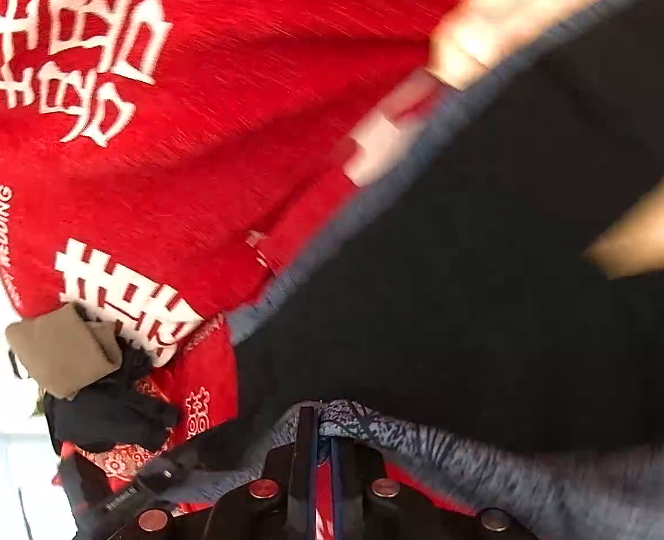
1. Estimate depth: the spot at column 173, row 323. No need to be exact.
63cm.
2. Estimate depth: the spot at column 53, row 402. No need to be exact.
69cm.
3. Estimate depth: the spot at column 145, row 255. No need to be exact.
50cm.
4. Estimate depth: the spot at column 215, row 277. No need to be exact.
53cm.
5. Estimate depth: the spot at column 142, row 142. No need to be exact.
34cm.
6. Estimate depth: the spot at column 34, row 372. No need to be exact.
64cm.
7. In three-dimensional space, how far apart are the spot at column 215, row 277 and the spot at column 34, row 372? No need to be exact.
62cm.
